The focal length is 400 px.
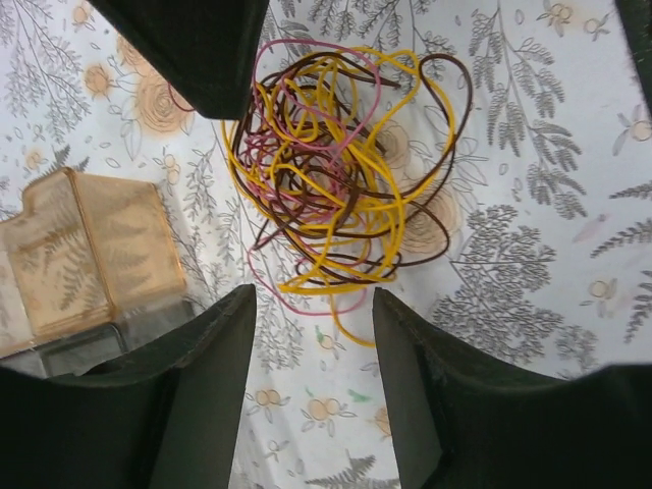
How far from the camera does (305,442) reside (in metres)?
0.243

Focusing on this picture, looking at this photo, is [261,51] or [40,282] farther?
[40,282]

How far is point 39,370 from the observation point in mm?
304

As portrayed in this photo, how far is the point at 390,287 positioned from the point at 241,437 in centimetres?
14.0

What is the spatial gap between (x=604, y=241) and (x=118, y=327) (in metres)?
0.235

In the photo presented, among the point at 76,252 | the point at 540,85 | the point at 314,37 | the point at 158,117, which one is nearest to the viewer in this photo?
the point at 540,85

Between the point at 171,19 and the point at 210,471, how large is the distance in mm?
101

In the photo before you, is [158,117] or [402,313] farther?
[158,117]

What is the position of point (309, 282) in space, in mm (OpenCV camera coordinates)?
(-5, 20, 228)

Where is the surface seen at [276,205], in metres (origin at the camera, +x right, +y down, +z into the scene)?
(-0.022, -0.023, 0.211)

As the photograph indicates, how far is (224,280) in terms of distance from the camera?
0.817ft

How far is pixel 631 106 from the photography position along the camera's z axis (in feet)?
0.577

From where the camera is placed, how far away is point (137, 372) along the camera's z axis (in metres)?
0.069

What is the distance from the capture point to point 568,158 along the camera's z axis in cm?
18.5

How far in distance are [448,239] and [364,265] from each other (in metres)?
0.046

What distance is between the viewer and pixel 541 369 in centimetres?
19.8

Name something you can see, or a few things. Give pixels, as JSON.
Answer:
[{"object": "amber box", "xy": [87, 255]}, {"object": "cables", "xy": [341, 194]}]

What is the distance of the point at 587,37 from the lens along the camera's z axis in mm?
178
